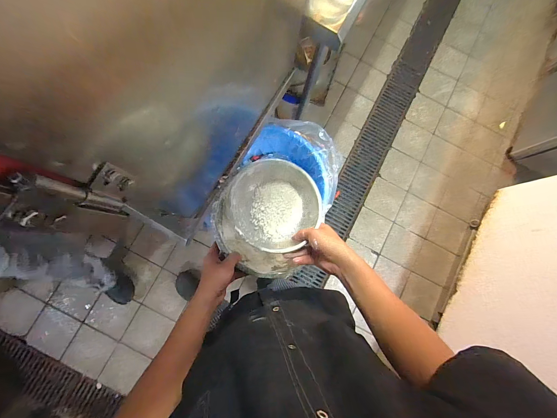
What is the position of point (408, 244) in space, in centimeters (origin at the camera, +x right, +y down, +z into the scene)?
(78.6, 21.4, 153.0)

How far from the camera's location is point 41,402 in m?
1.260

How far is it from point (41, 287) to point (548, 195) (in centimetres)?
263.2

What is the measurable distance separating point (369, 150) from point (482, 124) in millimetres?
800

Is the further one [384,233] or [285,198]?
[384,233]

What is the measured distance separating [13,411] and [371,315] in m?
1.771

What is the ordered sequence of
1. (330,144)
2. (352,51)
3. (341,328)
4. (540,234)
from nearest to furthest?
(341,328) → (330,144) → (540,234) → (352,51)

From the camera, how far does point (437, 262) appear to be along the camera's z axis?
151.8 cm

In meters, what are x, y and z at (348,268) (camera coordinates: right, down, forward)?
(0.122, 0.104, 0.441)

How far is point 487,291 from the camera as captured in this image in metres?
1.289

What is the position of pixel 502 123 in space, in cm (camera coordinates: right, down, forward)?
(142.5, -54.1, 161.6)

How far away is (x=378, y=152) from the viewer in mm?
1553

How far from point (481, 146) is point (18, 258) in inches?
95.35

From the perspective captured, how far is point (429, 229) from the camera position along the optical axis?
1540mm

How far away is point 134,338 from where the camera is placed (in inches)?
52.68

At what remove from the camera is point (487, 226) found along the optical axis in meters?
1.427

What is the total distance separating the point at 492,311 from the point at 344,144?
1155mm

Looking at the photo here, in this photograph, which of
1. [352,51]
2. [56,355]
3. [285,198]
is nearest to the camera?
[285,198]

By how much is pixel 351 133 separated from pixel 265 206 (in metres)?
1.204

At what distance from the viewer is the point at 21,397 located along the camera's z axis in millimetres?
1217

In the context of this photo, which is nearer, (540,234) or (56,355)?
(540,234)

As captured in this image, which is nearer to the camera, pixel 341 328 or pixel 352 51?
pixel 341 328

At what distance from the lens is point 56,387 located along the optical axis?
1310 millimetres
